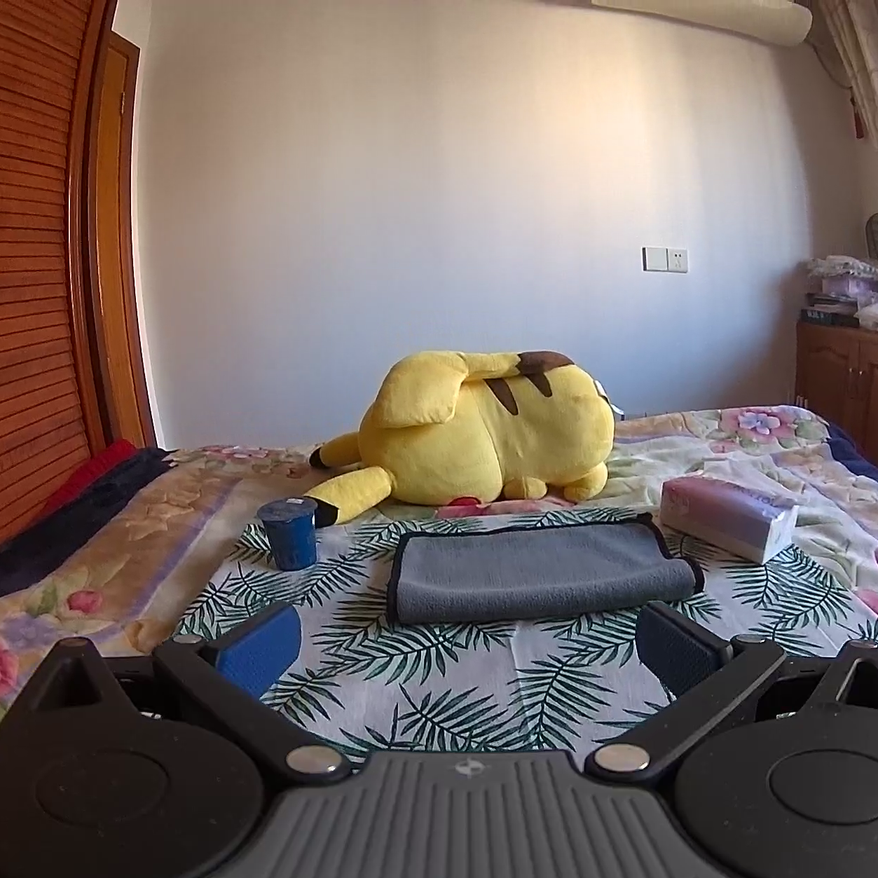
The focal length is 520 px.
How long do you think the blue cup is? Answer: The longest side of the blue cup is approximately 3.2 inches.
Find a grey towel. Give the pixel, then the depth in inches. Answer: [539, 570], 20.4 inches
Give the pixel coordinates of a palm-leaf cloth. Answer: [438, 672]
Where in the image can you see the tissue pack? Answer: [726, 519]
